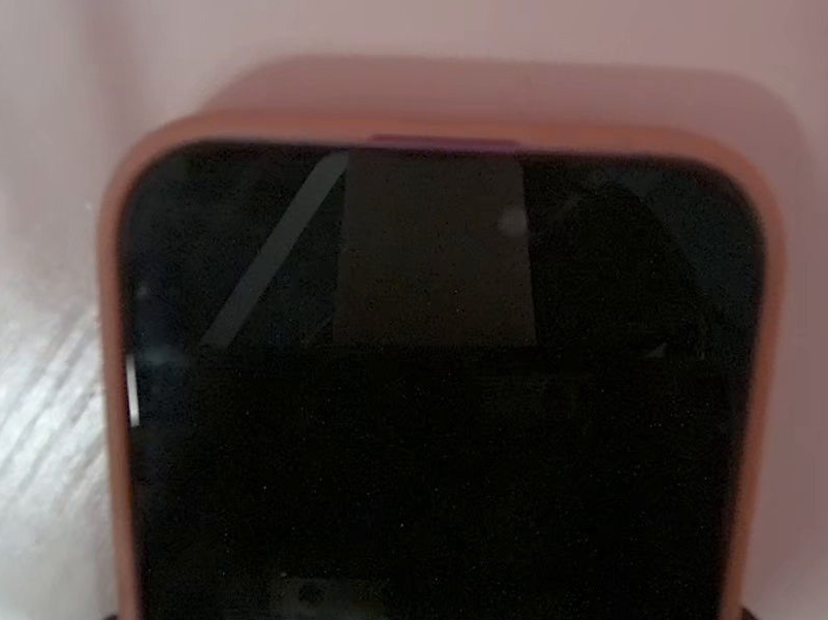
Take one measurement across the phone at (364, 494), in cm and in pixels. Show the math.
Actual size ≈ 7.4 cm
Opposite edges: (113, 494), (750, 494)
Size in the image = 750 - 113 = 637 px
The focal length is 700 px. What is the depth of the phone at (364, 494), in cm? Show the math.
Depth = focal length * actual size / size in the image = 700 * 7.4 / 637 = 8.1 cm
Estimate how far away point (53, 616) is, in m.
0.10
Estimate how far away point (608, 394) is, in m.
0.08
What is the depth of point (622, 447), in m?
0.08
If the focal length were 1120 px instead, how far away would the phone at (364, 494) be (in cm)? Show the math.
Depth = focal length * actual size / size in the image = 1120 * 7.4 / 637 = 13.0 cm
